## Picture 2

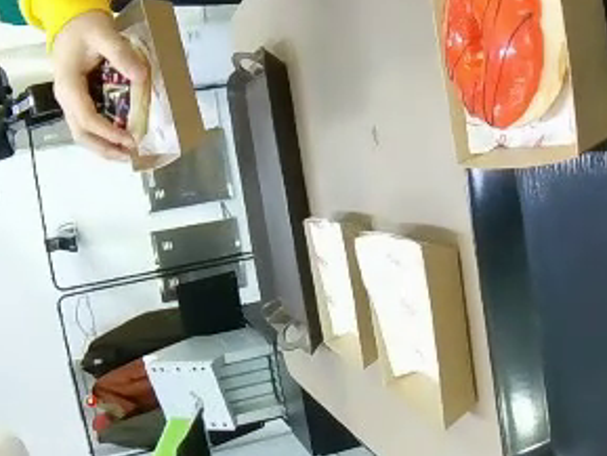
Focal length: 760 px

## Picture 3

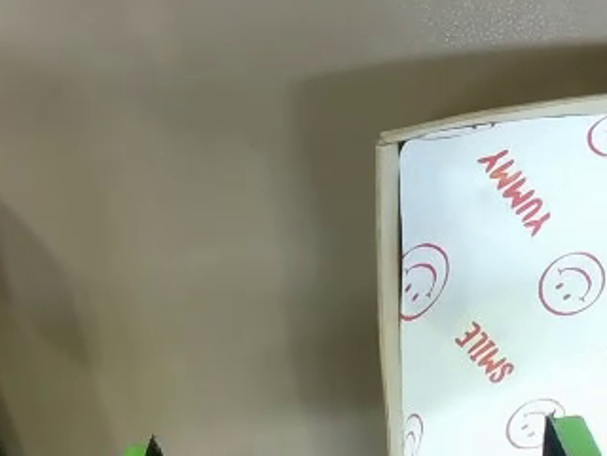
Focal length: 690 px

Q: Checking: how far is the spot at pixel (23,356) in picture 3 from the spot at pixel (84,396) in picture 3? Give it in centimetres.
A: 2 cm.
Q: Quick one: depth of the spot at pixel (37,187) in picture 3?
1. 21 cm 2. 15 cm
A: 2
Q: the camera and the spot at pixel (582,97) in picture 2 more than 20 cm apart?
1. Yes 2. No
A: 1
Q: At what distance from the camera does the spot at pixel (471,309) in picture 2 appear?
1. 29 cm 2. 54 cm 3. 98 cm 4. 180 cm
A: 2
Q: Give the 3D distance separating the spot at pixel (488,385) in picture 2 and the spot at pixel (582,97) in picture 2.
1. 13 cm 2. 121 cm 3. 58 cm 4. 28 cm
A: 4
